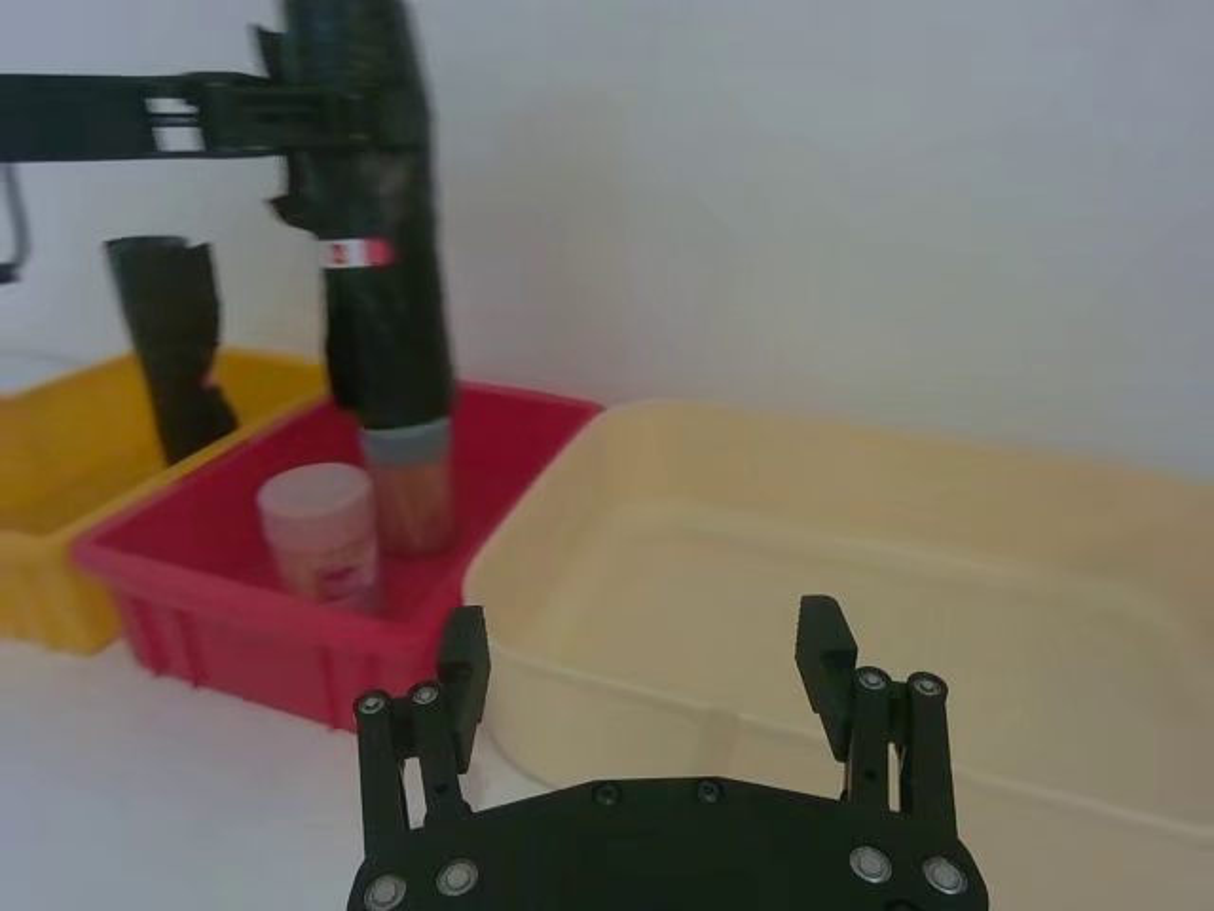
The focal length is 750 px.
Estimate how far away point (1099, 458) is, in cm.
44.7
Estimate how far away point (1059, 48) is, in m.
0.37
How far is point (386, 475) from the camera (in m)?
0.40
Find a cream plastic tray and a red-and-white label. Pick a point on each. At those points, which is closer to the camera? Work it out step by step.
Cream plastic tray: pixel (1038, 579), depth ≈ 42.9 cm
Red-and-white label: pixel (338, 255), depth ≈ 32.4 cm
Depths: 32.4 < 42.9
Answer: red-and-white label
